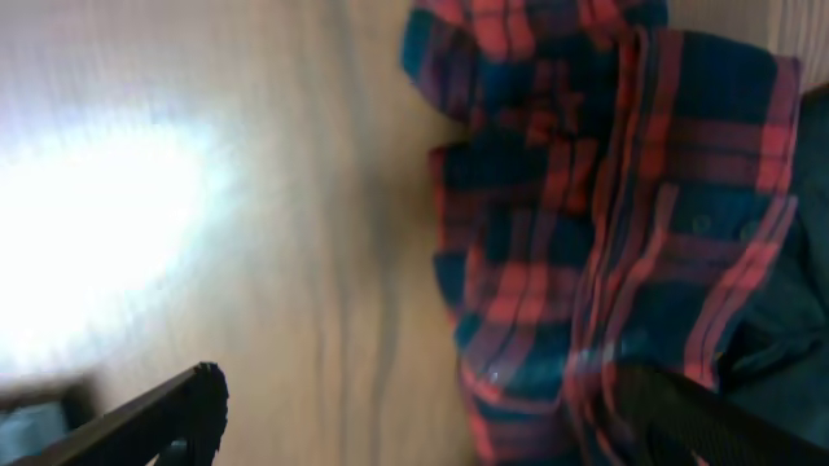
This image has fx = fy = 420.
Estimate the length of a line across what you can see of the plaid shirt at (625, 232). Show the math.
Actual size ~ 18.1 cm
Edge pixels: (439, 232), (785, 232)
Apparent size = 785 - 439 = 346 px
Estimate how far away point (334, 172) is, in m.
0.202
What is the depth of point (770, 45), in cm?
24.7
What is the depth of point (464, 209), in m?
0.194
